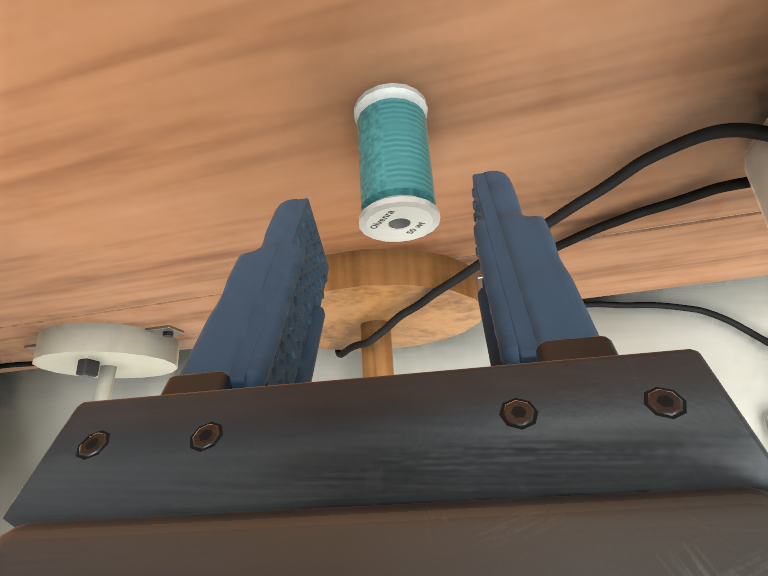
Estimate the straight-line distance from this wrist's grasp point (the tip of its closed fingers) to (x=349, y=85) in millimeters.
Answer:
58

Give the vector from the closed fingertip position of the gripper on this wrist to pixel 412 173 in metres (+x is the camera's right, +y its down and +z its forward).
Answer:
(0.006, -0.018, 0.006)

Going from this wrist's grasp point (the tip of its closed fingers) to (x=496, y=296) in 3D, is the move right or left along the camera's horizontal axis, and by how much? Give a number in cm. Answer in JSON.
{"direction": "right", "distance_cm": 1.9}

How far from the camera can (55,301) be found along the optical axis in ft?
1.146

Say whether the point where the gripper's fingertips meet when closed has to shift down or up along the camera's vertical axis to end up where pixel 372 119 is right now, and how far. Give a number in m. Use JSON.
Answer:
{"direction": "up", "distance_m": 0.040}

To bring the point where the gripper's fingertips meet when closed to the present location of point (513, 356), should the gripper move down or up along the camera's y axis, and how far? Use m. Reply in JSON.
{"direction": "down", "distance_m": 0.033}

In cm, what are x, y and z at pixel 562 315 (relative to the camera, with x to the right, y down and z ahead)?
(3.3, 0.5, 8.6)

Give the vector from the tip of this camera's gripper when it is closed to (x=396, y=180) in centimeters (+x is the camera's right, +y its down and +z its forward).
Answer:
(0.1, -1.5, 0.4)

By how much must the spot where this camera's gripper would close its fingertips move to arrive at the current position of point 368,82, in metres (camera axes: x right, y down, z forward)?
(-0.009, -0.054, 0.017)

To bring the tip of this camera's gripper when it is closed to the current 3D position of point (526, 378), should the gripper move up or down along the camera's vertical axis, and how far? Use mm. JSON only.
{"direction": "down", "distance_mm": 33}

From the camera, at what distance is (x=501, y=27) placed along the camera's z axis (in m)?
0.151

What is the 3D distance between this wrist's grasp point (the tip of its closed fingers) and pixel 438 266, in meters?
0.158

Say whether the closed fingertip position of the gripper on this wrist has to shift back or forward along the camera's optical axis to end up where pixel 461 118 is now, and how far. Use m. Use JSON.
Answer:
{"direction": "forward", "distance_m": 0.038}

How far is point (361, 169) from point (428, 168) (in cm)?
2.4

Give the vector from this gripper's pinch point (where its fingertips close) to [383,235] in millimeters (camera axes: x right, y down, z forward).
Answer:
(-4, 1, 21)

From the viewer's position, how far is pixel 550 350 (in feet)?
0.257

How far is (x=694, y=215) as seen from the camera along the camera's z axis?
28.0 centimetres

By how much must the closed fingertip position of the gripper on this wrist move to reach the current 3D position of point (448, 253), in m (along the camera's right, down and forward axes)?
(0.039, -0.002, 0.158)

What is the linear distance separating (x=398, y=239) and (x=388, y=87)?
55 millimetres

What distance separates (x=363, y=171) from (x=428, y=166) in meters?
0.023
